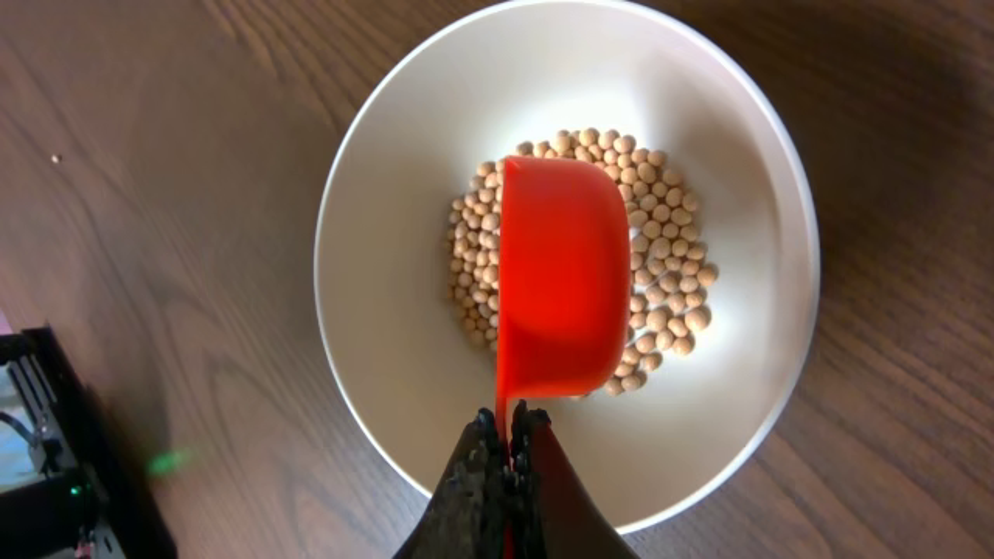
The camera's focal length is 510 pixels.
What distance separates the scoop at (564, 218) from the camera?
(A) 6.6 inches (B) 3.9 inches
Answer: (B)
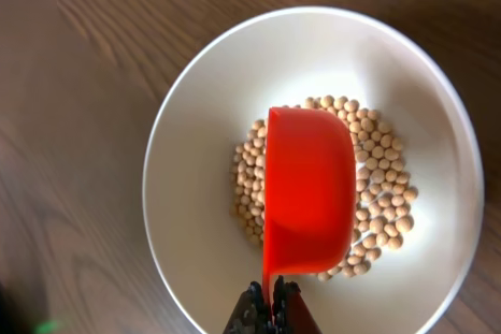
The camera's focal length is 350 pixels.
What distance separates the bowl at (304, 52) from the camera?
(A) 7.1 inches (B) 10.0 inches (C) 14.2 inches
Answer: (A)
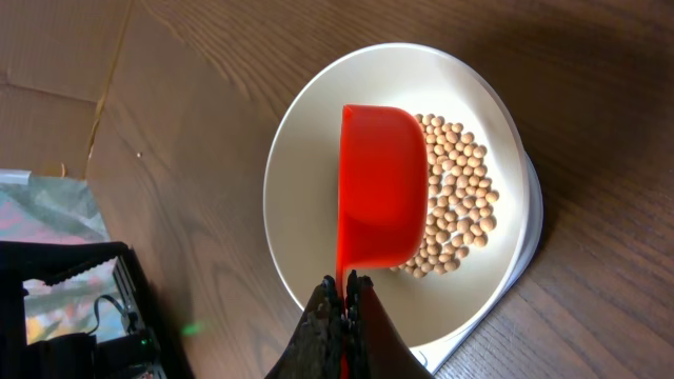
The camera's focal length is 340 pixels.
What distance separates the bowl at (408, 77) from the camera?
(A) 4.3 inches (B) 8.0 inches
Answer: (B)
